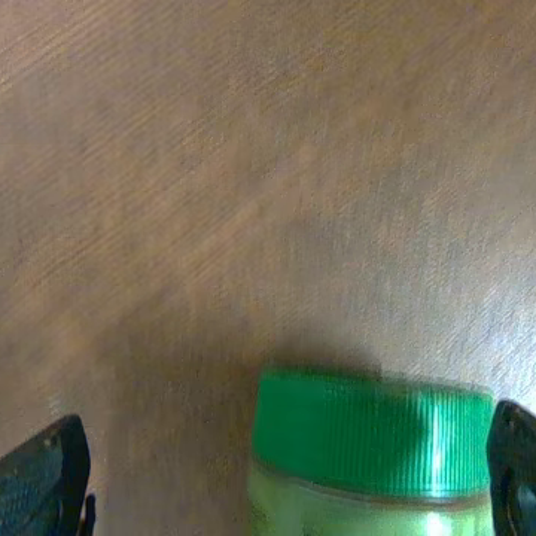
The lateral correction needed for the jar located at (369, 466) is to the right.
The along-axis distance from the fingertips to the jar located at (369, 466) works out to 0.020 metres.
